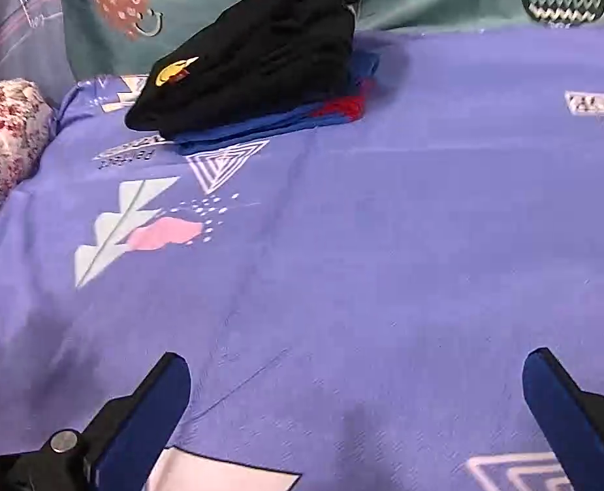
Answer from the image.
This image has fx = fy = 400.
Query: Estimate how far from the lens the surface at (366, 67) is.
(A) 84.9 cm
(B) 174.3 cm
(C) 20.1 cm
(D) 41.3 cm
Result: D
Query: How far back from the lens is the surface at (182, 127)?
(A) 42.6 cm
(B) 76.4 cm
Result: A
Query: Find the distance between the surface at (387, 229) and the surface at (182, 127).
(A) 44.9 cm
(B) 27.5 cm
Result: B
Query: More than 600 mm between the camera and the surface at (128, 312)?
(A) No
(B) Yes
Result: A
